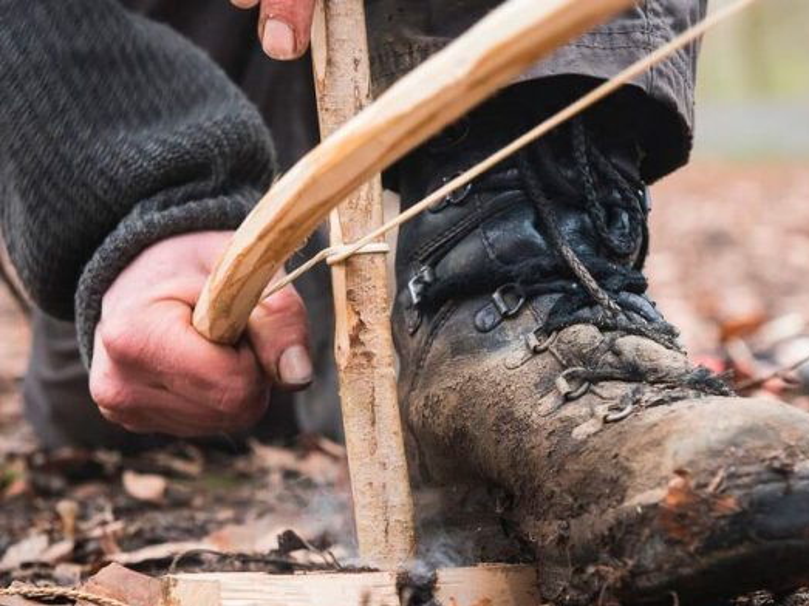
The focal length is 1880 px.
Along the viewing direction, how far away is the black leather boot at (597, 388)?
About 65.6 centimetres.
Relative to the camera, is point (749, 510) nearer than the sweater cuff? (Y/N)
Y.
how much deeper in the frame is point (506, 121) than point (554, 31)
About 20.5 centimetres.
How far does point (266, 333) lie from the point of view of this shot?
About 71.9 centimetres.
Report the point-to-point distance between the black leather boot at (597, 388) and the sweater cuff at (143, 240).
About 21.1 centimetres.
